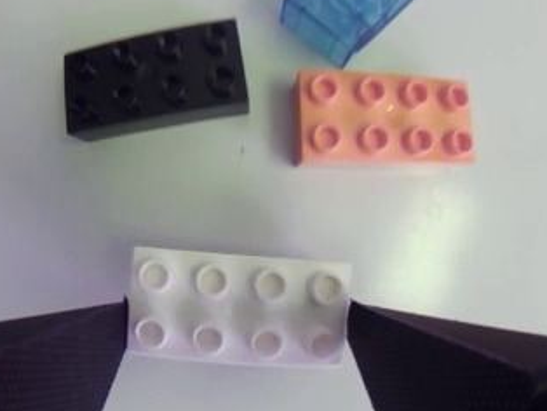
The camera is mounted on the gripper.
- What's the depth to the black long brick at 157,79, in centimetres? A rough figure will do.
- 12 cm.
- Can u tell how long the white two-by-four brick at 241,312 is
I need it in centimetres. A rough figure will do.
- 6 cm.
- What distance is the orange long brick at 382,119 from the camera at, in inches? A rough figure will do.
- 5 in.
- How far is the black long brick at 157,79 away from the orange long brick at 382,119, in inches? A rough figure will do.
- 3 in.
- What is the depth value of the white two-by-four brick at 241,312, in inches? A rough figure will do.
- 4 in.
